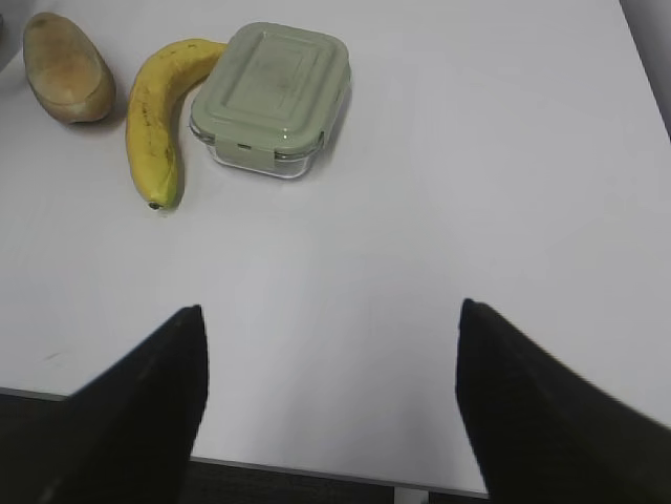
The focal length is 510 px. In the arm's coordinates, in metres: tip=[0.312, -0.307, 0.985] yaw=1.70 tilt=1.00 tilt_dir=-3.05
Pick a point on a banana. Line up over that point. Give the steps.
Banana: at (185, 62)
Where the gripper would land: (300, 481)
Error right in the picture ≈ -0.112 m
Error up in the picture ≈ 0.334 m
Picture right, in the arm's axes = (cos(yaw), sin(yaw)) = (cos(1.70), sin(1.70)) = (-0.129, 0.992)
Picture up, in the arm's axes = (-sin(yaw), cos(yaw)) = (-0.992, -0.129)
Move = error right · picture right + error up · picture up = -0.112 · (-0.129, 0.992) + 0.334 · (-0.992, -0.129) = (-0.317, -0.154) m
Target = tip + move = (0.312, -0.307) + (-0.317, -0.154) = (-0.005, -0.461) m
Length of the move = √((-0.317)² + (-0.154)²) = 0.352 m
Lined up before moving (within 0.02 m)? 0.352 ≥ 0.02, so no
